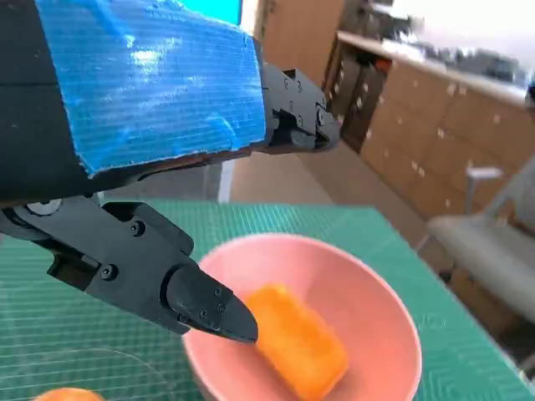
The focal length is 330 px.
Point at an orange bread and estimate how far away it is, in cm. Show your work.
Pixel: (298, 342)
Edge pixels: (255, 292), (333, 386)
Size in pixels = sqrt((333 - 255)^2 + (386 - 292)^2) = 122 px
Actual size: about 10.2 cm
Depth = focal length * actual size / size in pixels = 330 * 10.2 / 122 = 27.6 cm
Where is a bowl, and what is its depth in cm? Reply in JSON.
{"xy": [354, 300], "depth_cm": 33.6}
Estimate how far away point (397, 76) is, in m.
2.179
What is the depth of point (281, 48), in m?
3.412
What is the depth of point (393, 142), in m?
2.198
